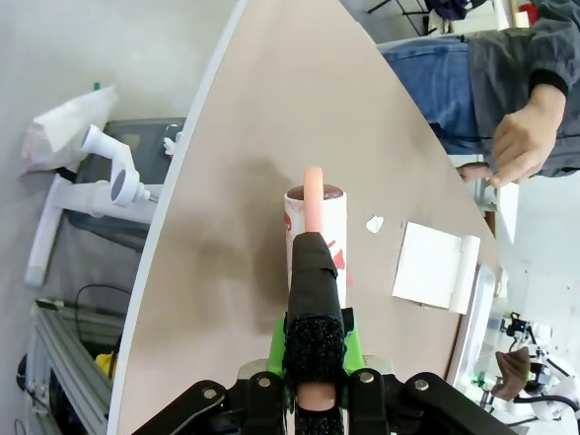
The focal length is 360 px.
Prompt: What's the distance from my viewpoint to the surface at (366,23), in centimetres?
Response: Roughly 207.8 cm.

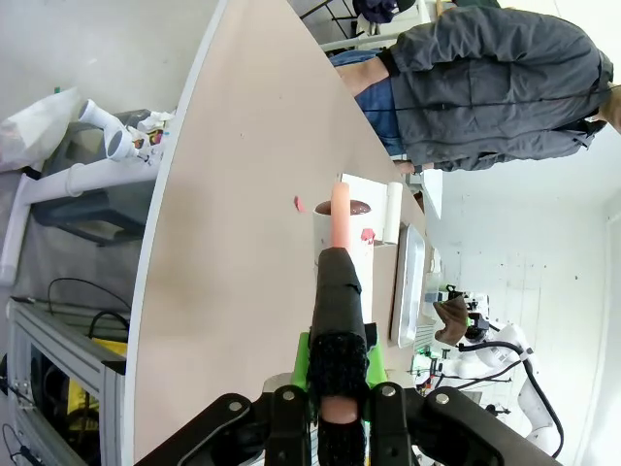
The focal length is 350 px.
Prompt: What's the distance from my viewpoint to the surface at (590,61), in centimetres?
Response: Roughly 53.2 cm.

